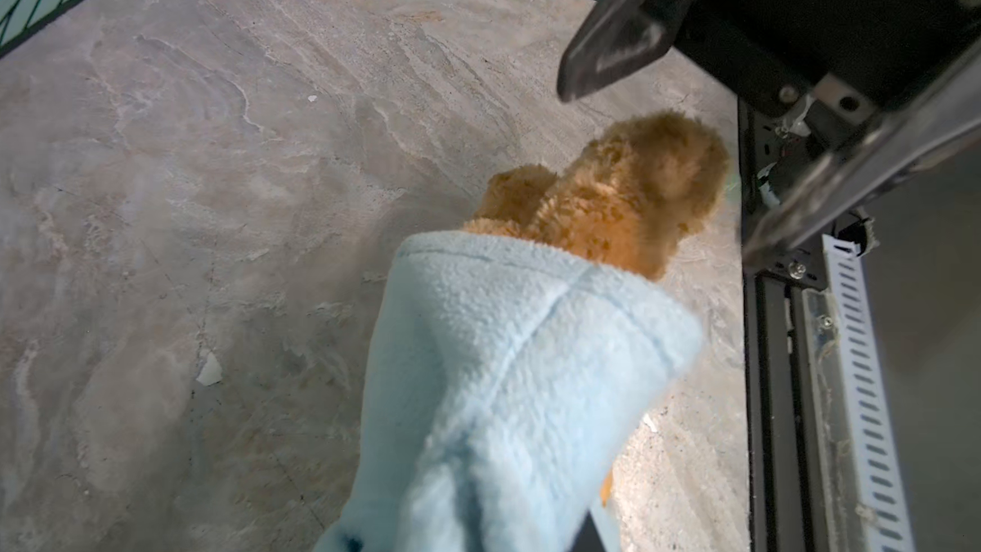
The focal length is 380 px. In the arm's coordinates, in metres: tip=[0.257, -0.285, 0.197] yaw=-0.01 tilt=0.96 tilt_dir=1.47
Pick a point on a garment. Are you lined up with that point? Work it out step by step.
Garment: pixel (509, 371)
Spot straight below the gripper: (511, 470)
Gap right in the picture ≈ -0.005 m
Gap up in the picture ≈ 0.015 m
Picture right, in the arm's axes = (cos(yaw), sin(yaw)) = (cos(-0.01), sin(-0.01)) = (1.000, -0.010)
Picture up, in the arm's axes = (-sin(yaw), cos(yaw)) = (0.010, 1.000)
Move = gap right × picture right + gap up × picture up = -0.005 × (1.000, -0.010) + 0.015 × (0.010, 1.000) = (-0.005, 0.015) m
Goal = tip + move = (0.257, -0.285) + (-0.005, 0.015) = (0.252, -0.270) m
Distance to move = √((-0.005)² + 0.015²) = 0.016 m
Lined up (within 0.02 m)? 0.016 < 0.02, so yes
